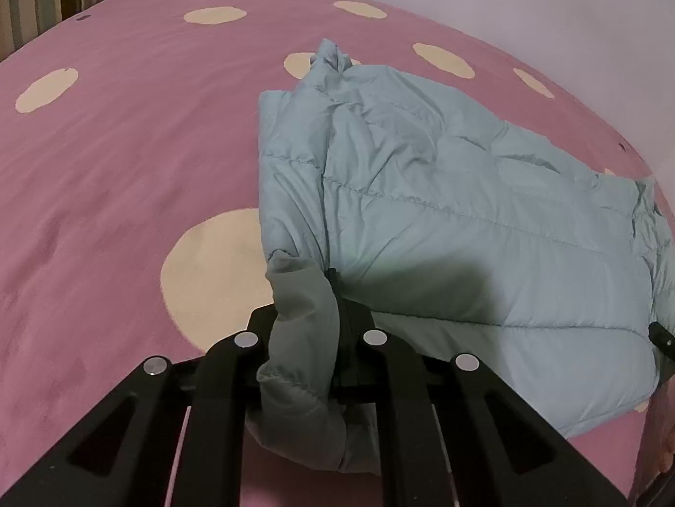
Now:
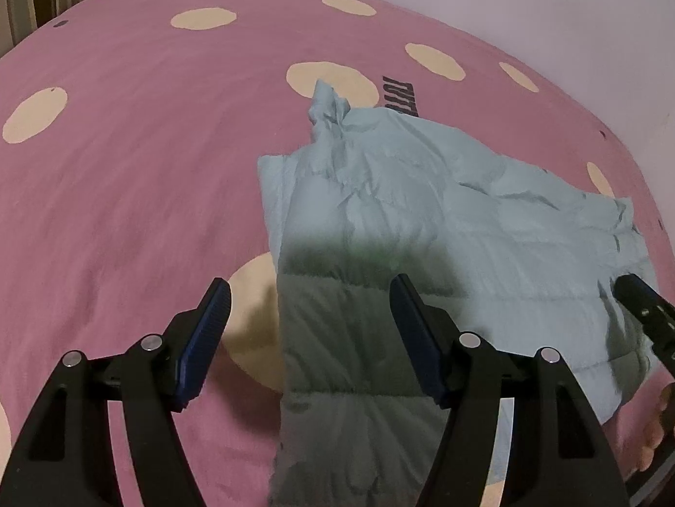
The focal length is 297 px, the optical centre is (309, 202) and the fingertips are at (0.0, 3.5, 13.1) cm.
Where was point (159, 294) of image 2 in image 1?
[111, 245]
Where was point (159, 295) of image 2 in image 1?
[110, 245]
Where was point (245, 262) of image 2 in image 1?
[205, 220]
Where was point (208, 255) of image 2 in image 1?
[167, 212]
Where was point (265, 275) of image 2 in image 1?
[224, 237]
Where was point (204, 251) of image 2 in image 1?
[165, 208]
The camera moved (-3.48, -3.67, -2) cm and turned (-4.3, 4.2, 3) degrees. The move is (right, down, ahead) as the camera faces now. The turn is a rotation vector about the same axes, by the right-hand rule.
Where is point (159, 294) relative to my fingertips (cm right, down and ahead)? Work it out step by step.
In image 1: (111, 245)
Lens distortion: too large to triangulate
Depth by eye ≈ 16.3 cm
Right of the camera ≈ -9.5 cm
Down from the camera ≈ 5.8 cm
From the fingertips = (right, down, depth) − fingertips = (-9.5, 5.8, 16.3) − (0.0, 3.5, 13.1) = (-9.5, 2.3, 3.2) cm
Between the fingers? no
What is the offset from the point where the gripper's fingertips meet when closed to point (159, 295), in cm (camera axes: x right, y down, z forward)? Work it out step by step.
In image 1: (110, 245)
Lens distortion: too large to triangulate
Depth by eye ≈ 16.2 cm
Right of the camera ≈ -9.4 cm
Down from the camera ≈ 5.8 cm
From the fingertips = (right, down, depth) − fingertips = (-9.4, 5.8, 16.2) − (0.0, 3.5, 13.1) = (-9.4, 2.3, 3.1) cm
Between the fingers? no
